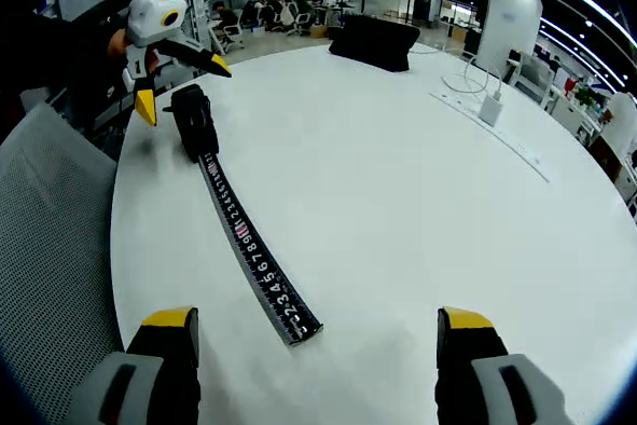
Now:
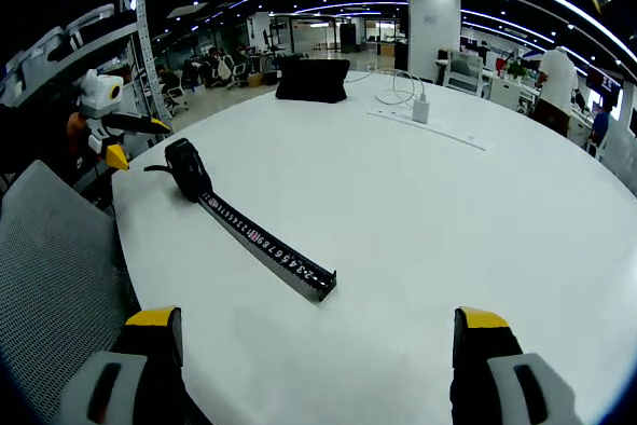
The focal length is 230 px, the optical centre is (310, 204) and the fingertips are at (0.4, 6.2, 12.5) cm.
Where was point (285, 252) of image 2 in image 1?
[270, 268]
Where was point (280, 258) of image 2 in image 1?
[263, 274]
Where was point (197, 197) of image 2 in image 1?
[198, 157]
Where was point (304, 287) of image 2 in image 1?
[280, 326]
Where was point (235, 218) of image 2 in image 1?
[228, 197]
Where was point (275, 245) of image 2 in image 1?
[261, 252]
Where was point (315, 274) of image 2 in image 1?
[298, 312]
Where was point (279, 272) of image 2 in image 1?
[258, 293]
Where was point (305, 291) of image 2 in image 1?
[282, 326]
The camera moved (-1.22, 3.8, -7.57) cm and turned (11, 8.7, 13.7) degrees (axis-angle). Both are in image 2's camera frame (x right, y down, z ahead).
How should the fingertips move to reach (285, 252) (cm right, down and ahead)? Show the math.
Same point in image 1: (270, 268)
Lens distortion: small
Corrected for the turn = (270, 268) rotated by (-11, -8.7, -13.7) degrees = (252, 335)
Parallax in y = 335 − 252 = 83 px
Pixels from centre = 335 − 204 = 131 px
Depth = (focal length × move down − pixels from centre × move ahead) ÷ parallax = (230 × 3.8 − 131 × (-7.57)) ÷ 83 = (874 − (-991.67)) ÷ 83 = 1865.67 ÷ 83 = 22.5 cm
Right of the camera = (x − centre x) × depth ÷ focal length = (285 − 310) × 22.5 ÷ 230 = -2.4 cm
Down from the camera = (y − centre y) × depth ÷ focal length = (252 − 204) × 22.5 ÷ 230 = 4.7 cm
Offset = (right, down, depth) − fingertips = (-2.4, 4.7, 22.5) − (0.4, 6.2, 12.5) = (-2.8, -1.5, 10.0) cm
If I closed now, would that point be between the fingertips? no
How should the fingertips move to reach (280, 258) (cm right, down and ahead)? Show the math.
Same point in image 1: (263, 274)
Lens distortion: small
Corrected for the turn = (263, 274) rotated by (-11, -8.7, -13.7) degrees = (246, 345)
Parallax in y = 345 − 258 = 87 px
Pixels from centre = 345 − 204 = 141 px
Depth = (focal length × move down − pixels from centre × move ahead) ÷ parallax = (230 × 3.8 − 141 × (-7.57)) ÷ 87 = (874 − (-1067.37)) ÷ 87 = 1941.37 ÷ 87 = 22.3 cm
Right of the camera ≈ -3.0 cm
Down from the camera ≈ 5.4 cm
Offset = (right, down, depth) − fingertips = (-3.0, 5.4, 22.3) − (0.4, 6.2, 12.5) = (-3.4, -0.8, 9.8) cm
If I closed now, would that point be between the fingertips? no
